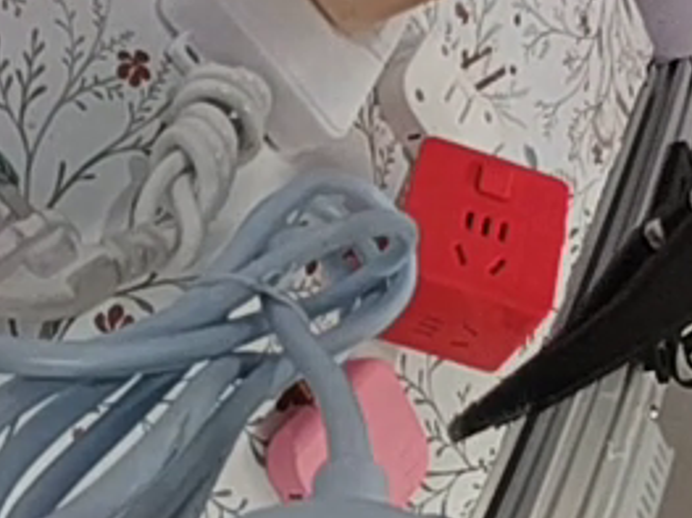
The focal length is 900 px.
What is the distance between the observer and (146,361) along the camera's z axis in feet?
0.577

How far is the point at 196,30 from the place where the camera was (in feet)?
0.963

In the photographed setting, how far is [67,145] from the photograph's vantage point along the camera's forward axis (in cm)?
26.3

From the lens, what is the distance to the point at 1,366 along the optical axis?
0.512ft

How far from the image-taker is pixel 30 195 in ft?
0.825

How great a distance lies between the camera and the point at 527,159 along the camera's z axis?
18.66 inches

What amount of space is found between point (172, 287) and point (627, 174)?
0.387 m

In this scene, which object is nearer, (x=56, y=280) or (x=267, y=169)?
(x=56, y=280)

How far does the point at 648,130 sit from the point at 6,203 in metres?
0.506

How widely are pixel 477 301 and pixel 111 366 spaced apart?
0.164 metres

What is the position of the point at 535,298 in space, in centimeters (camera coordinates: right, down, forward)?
(6.6, 1.3, 30.8)

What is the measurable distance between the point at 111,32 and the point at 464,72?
0.209m

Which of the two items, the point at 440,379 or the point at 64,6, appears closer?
the point at 64,6

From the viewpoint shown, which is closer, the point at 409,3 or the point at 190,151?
the point at 190,151

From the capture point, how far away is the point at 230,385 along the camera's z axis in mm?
178

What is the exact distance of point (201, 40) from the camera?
297mm

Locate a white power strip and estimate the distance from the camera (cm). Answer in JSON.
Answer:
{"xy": [282, 46], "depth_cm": 29.9}

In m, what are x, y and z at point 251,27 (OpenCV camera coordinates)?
(-0.031, -0.077, 0.290)
